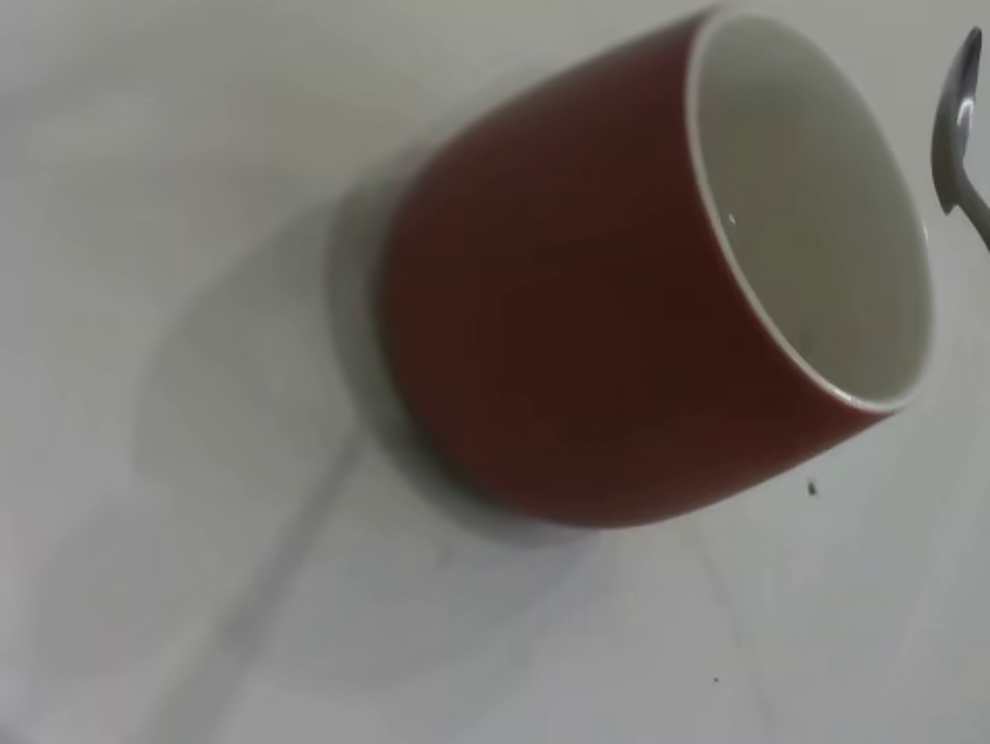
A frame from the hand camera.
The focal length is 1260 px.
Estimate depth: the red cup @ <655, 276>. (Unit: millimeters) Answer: around 219 millimeters
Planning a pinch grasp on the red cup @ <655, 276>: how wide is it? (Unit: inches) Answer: around 4.5 inches
